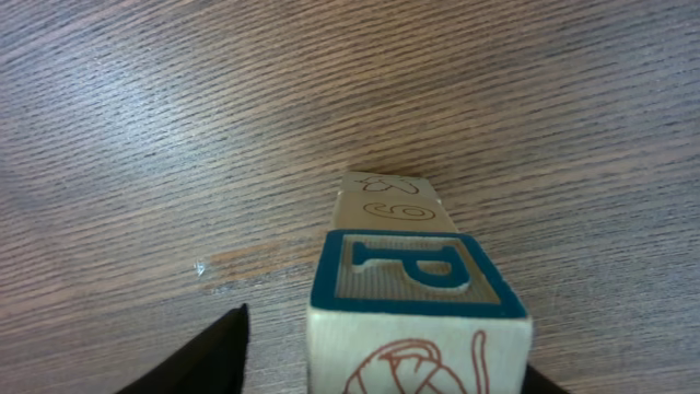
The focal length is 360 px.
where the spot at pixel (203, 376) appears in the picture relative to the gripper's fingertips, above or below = below
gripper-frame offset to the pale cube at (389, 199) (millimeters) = 12 right, then 29 up, then 17 forward
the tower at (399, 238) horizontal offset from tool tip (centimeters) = 1 right
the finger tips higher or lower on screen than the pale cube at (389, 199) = lower
